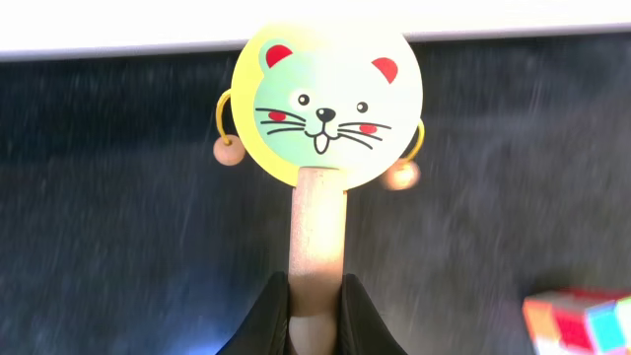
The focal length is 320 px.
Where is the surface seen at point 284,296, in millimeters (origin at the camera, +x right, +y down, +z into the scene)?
(-7, 29, 82)

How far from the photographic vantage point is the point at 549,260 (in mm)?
261

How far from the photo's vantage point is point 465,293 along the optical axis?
243 mm

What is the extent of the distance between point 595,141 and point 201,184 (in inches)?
13.64

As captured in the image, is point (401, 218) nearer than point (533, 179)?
Yes

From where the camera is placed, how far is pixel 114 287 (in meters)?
0.206

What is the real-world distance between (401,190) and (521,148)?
0.120 meters

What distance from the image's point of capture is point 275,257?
227 millimetres

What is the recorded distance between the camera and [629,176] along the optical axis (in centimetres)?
29.2

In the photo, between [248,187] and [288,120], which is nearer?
[288,120]

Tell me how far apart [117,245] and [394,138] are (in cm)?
20.7

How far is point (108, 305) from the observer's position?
20.3cm

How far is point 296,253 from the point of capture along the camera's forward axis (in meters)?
0.081

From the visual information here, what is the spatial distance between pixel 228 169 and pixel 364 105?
174 millimetres

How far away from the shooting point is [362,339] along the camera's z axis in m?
0.067

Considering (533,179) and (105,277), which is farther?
(533,179)

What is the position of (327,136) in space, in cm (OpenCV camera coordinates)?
(0.3, -1.1, 7.9)
